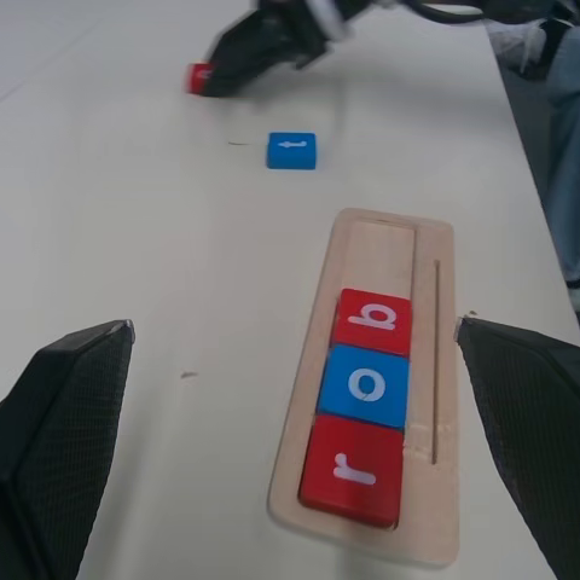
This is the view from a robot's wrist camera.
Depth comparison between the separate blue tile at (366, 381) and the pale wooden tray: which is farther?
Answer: The pale wooden tray
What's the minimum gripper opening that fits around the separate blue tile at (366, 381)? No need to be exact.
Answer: 31 mm
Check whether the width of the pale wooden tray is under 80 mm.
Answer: Yes
